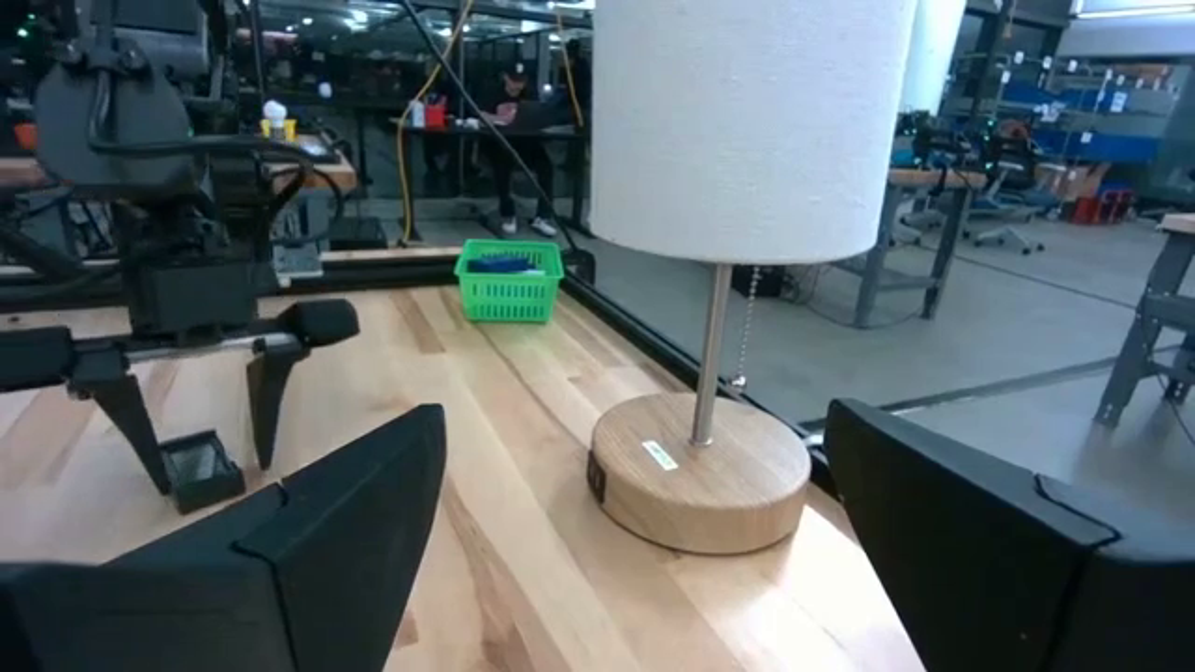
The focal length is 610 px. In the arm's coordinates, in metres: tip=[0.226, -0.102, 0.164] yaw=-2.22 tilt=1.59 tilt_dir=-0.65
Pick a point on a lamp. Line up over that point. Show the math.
Lamp: at (749, 92)
Going straight down, the gripper lands: below the picture
Error right in the picture ≈ 0.051 m
Error up in the picture ≈ 0.174 m
Picture right, in the arm's axes = (cos(yaw), sin(yaw)) = (cos(-2.22), sin(-2.22)) = (-0.605, -0.797)
Picture up, in the arm's axes = (-sin(yaw), cos(yaw)) = (0.797, -0.605)
Move = error right * picture right + error up * picture up = 0.051 * (-0.605, -0.797) + 0.174 * (0.797, -0.605) = (0.108, -0.146) m
Target = tip + move = (0.226, -0.102) + (0.108, -0.146) = (0.334, -0.248) m
Length of the move = sqrt(0.108^2 + (-0.146)^2) = 0.182 m
Already lined up (within 0.02 m)? 0.182 >= 0.02, so no
